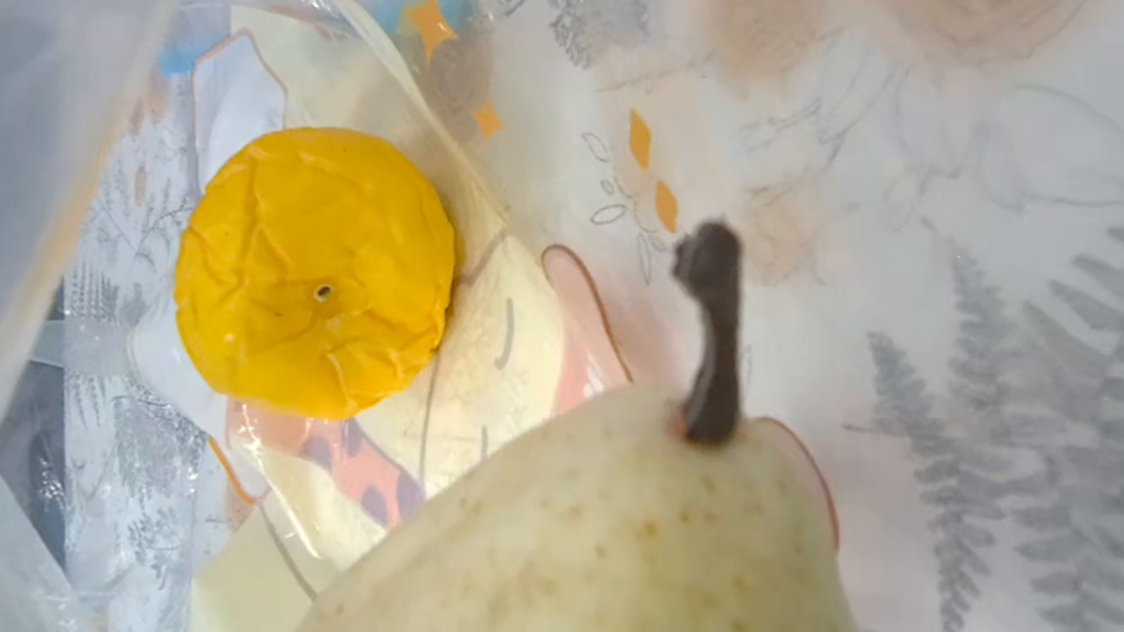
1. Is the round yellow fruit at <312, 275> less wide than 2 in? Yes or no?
no
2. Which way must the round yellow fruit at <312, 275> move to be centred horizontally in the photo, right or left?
right
